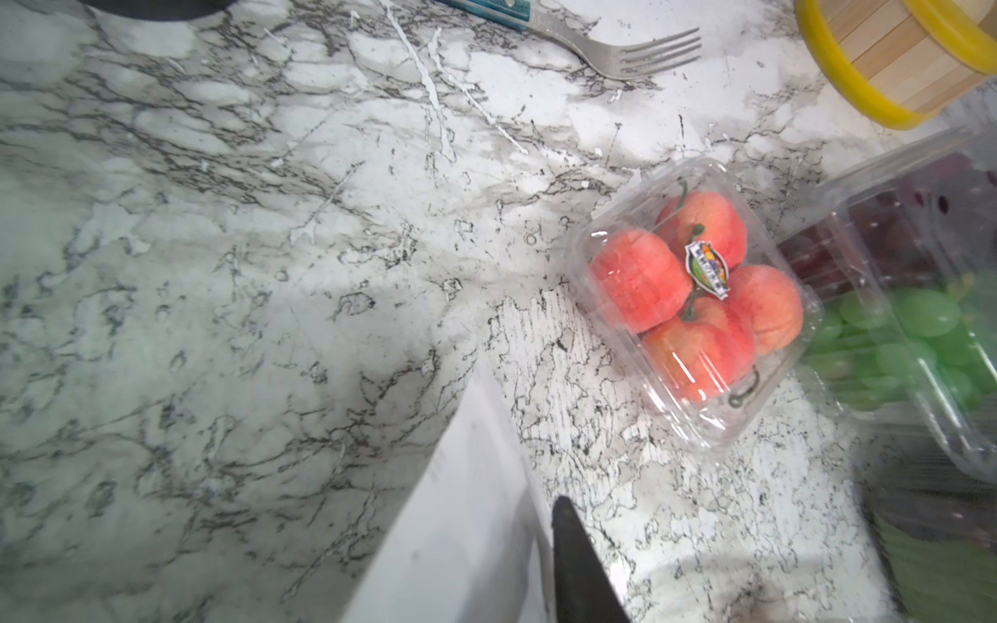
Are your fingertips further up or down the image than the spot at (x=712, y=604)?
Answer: up
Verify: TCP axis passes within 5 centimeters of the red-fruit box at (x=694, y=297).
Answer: nope
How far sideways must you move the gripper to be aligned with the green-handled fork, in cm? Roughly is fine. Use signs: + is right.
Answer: 7
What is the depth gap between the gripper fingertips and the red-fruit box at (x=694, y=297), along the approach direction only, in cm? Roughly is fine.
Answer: 6
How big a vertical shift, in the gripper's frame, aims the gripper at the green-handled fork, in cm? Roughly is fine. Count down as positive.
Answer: -12
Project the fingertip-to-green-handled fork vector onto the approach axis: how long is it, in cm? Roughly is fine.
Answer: 19
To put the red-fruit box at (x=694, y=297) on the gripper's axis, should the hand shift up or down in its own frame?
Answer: up
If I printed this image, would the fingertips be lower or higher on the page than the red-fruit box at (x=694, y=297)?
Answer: lower
